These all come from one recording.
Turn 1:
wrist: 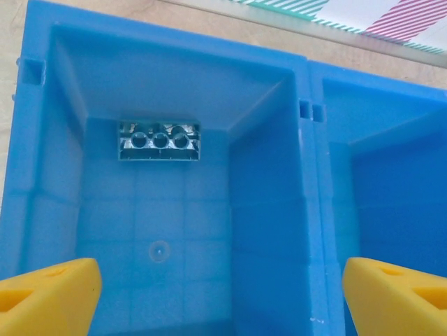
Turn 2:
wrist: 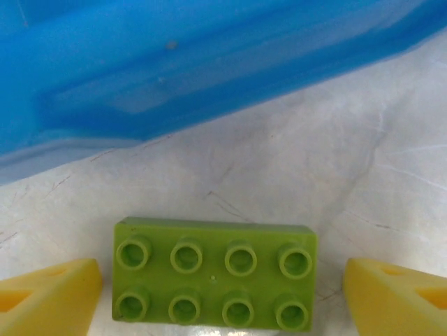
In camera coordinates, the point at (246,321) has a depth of 82 mm.
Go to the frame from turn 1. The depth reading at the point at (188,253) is 232 mm.
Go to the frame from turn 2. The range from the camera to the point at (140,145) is 92 mm.
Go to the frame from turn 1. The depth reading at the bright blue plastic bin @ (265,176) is 194 mm.
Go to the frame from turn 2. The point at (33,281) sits 73 mm from the camera.
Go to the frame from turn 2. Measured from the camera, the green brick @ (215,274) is 84 mm away.
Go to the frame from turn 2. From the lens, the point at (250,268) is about 81 mm away.
